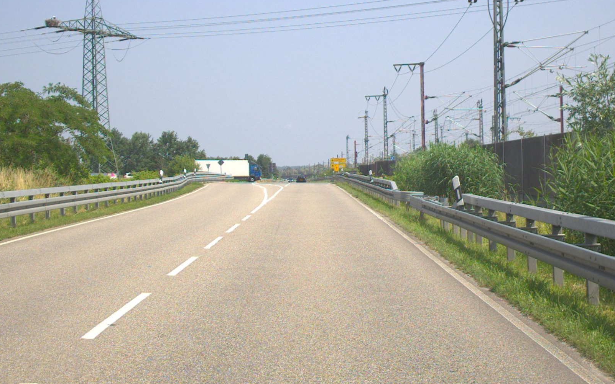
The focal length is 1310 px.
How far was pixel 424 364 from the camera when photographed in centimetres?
1005

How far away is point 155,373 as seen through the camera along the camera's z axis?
9.62m

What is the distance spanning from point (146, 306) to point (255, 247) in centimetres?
1000

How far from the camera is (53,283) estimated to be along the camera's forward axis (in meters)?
16.5

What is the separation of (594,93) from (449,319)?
366 inches

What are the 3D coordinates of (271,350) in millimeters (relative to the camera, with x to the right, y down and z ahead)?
(-296, 1299, 10799)

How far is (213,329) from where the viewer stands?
1204 cm

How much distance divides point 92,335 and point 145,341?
566 millimetres

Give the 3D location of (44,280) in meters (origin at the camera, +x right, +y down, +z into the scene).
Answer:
(-3.41, 1.13, 17.08)

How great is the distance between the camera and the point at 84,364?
32.6ft

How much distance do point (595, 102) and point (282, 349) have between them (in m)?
11.9

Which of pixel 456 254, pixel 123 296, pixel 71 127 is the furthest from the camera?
pixel 71 127

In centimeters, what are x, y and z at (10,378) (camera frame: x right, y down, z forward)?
(-211, 132, 939)

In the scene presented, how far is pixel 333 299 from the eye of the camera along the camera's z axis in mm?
14757

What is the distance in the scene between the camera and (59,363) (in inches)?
393

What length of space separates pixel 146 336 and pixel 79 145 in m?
37.6

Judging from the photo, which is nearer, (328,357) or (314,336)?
(328,357)

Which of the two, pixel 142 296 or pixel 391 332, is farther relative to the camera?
pixel 142 296

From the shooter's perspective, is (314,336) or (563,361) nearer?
(563,361)

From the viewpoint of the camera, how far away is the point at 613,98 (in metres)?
21.2

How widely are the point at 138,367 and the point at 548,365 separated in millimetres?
3106

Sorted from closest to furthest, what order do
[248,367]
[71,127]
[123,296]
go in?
[248,367] < [123,296] < [71,127]

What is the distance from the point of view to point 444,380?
9290 millimetres
